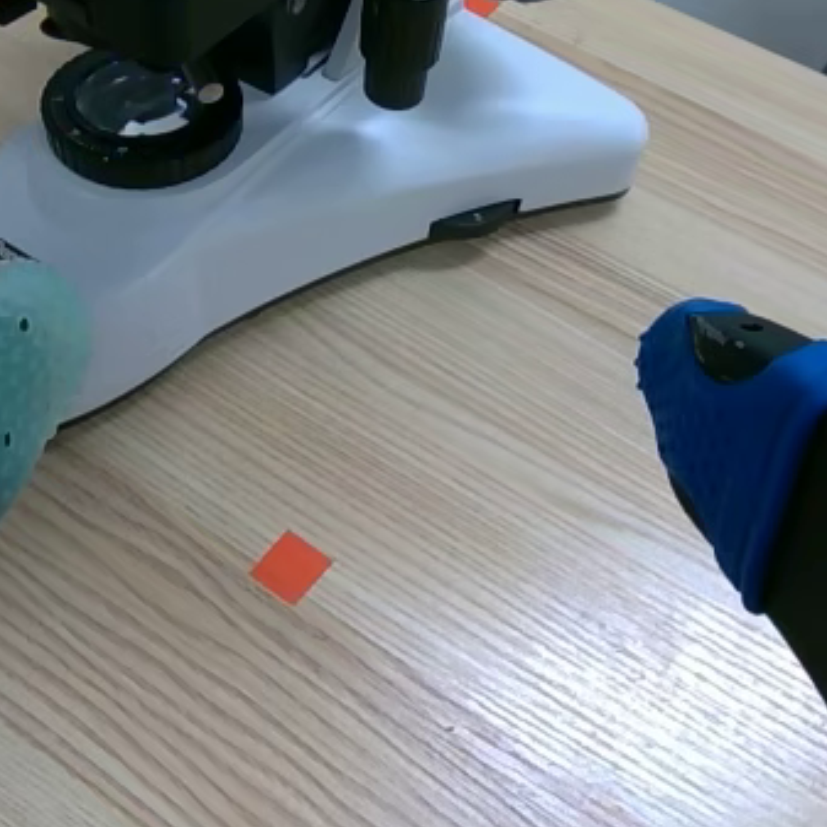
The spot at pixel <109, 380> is 2.8 cm above the table.
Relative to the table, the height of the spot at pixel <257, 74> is 8.2 cm.
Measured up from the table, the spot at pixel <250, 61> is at 8.8 cm.
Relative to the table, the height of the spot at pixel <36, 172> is 6.7 cm.
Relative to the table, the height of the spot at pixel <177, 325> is 3.6 cm.
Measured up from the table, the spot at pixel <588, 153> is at 3.4 cm.
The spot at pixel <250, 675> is 0.0 cm above the table.
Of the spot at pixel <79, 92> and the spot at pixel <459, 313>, the spot at pixel <459, 313> is lower.
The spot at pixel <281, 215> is 5.7 cm above the table.
